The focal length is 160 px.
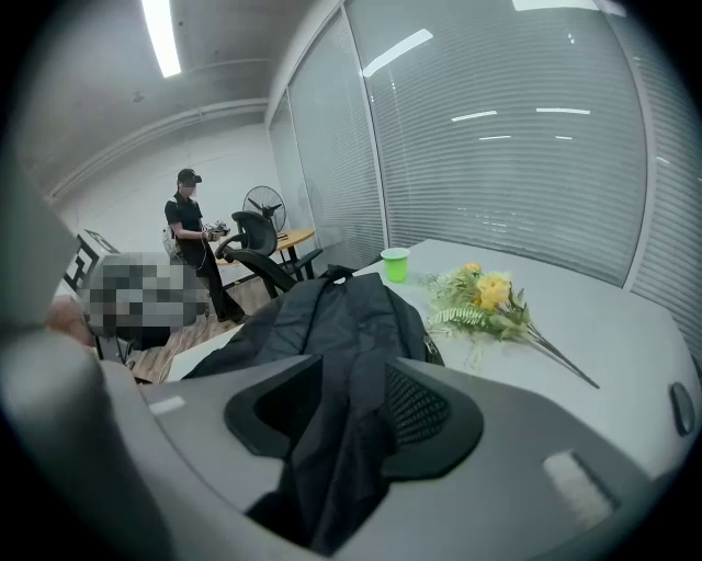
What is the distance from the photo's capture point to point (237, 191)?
7.055 ft

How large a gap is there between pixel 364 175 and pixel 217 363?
1.039 metres

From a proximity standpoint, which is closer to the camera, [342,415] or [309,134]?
[342,415]

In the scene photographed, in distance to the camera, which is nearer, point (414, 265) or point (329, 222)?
point (414, 265)

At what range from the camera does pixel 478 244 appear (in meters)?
0.554

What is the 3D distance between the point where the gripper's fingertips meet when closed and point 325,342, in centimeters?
15.1

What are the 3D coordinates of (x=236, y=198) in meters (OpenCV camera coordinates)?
(-1.858, -1.232, 2.178)

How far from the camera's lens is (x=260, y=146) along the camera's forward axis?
207.2cm

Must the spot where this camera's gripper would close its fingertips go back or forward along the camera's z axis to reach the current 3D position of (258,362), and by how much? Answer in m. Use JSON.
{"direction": "forward", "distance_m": 0.099}

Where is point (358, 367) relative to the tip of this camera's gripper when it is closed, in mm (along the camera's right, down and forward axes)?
(13, 52, 68)

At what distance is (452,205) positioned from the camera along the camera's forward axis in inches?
22.93

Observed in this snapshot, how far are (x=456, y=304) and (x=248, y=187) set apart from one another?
10.102 ft

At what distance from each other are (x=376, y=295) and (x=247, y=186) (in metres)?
2.983

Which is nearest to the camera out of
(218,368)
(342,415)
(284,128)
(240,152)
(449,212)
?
(342,415)

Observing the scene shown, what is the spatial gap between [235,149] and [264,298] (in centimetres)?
241.5

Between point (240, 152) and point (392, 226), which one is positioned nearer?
point (392, 226)

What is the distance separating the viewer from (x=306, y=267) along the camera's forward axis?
45.13 inches

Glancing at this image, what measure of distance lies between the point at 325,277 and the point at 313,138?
1.431 metres

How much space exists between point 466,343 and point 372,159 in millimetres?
938

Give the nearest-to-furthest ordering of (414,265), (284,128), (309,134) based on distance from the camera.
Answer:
1. (414,265)
2. (309,134)
3. (284,128)

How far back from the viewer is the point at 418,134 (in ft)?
1.796

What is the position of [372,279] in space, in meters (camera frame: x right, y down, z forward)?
(0.036, 0.007, 0.303)

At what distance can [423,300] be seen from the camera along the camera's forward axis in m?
0.335

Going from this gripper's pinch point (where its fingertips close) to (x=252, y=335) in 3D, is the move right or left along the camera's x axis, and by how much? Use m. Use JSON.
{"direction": "left", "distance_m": 0.162}

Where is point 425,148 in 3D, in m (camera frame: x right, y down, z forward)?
(0.301, -0.535, 0.559)

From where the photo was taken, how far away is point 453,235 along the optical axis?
631 mm

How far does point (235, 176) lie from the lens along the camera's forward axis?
6.754 feet
